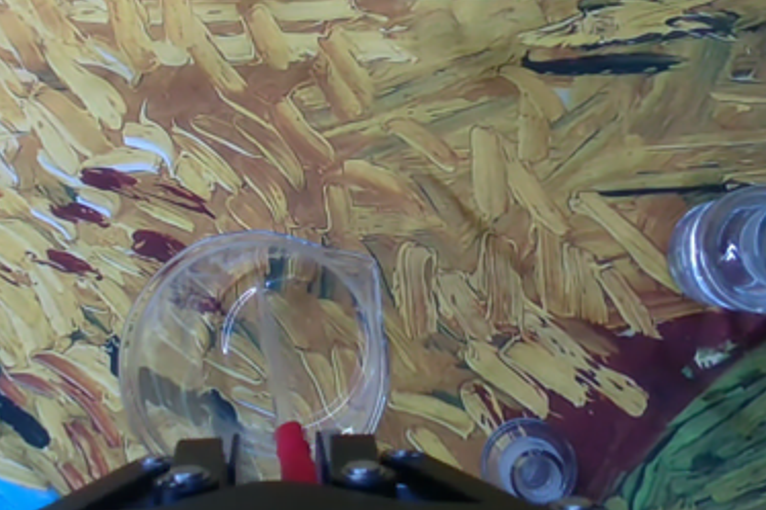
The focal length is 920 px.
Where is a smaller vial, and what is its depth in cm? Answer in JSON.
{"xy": [527, 459], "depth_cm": 37.9}
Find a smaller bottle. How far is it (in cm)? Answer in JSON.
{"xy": [764, 242], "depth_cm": 32.0}
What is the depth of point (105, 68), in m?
0.417
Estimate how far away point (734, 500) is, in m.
0.373
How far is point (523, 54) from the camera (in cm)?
40.0
